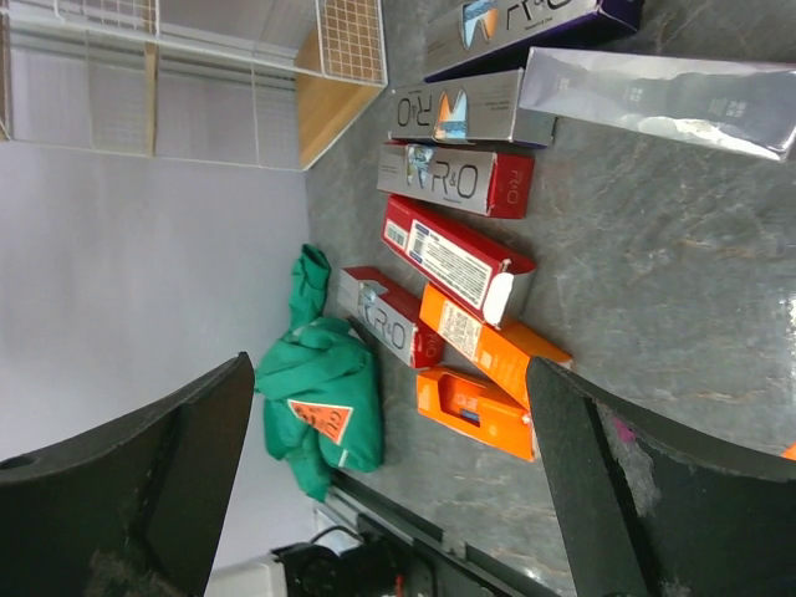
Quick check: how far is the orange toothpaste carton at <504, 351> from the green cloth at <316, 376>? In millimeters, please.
It's about 301 millimeters.

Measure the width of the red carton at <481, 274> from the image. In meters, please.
Best guess: 0.056 meters.

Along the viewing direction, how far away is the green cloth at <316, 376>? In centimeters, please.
That's 60.3 centimeters.

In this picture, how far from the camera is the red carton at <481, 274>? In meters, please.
Close to 0.380 meters.

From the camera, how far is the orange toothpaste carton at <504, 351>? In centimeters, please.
36.9 centimeters, roughly.

